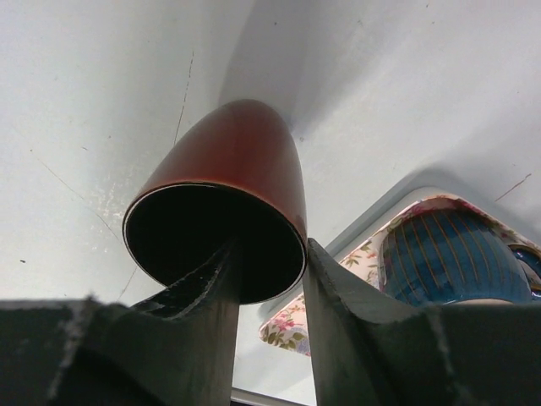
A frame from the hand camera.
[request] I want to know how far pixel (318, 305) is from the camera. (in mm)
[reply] ~99 mm
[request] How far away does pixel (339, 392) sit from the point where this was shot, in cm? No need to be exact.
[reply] ~8 cm
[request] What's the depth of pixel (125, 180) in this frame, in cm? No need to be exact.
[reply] ~21 cm
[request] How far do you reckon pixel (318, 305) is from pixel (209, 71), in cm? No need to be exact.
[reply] ~12 cm
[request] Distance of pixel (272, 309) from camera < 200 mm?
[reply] No
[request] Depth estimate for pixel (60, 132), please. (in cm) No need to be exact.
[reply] ~19 cm
